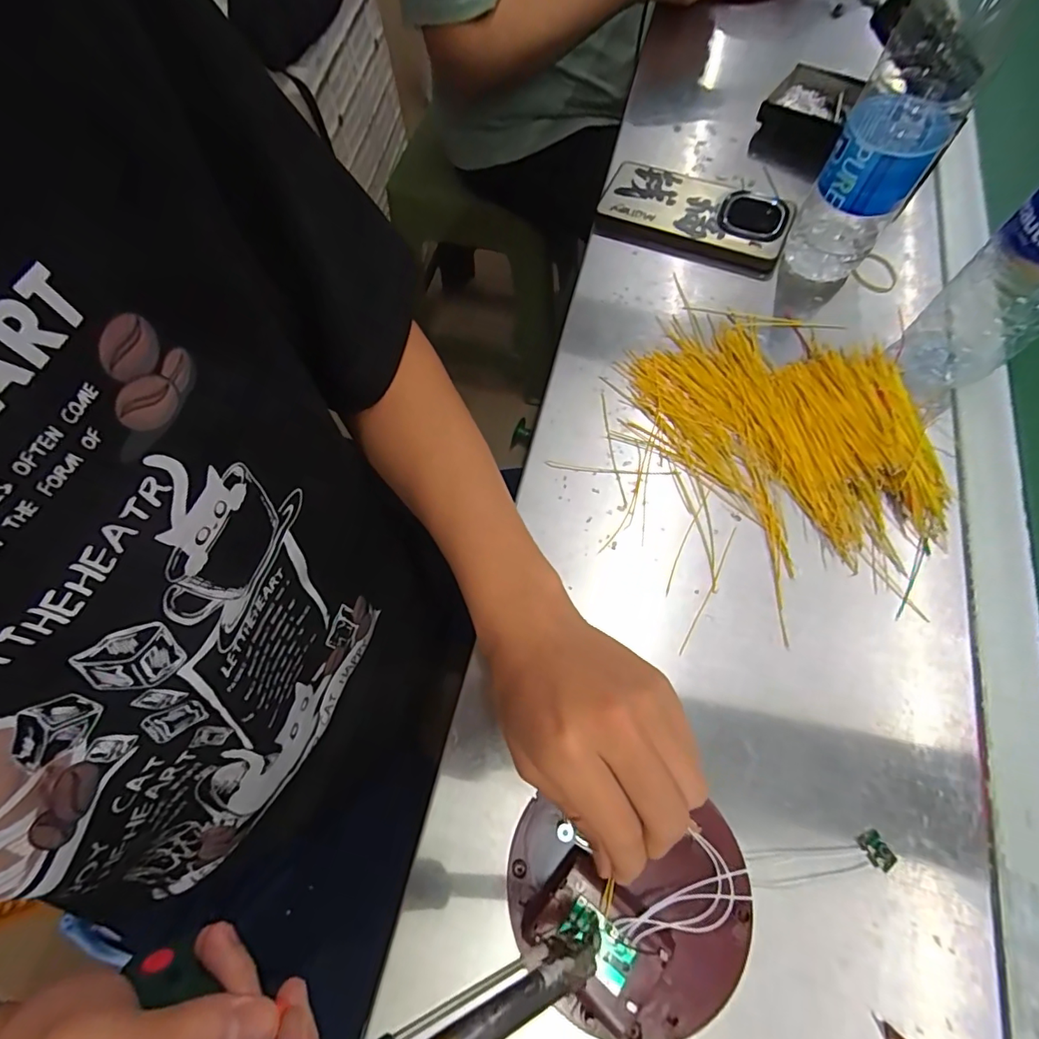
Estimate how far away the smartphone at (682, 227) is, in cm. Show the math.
Edges: (603, 193), (783, 242)
Physical size across the line of sight ≈ 16.6 cm
Size in the image = √((783 − 603)² + (242 − 193)²) = 187 px
Focal length ≈ 500 px
Depth = focal length × physical size ÷ size in the image = 500 × 16.6 ÷ 187 = 44.4 cm
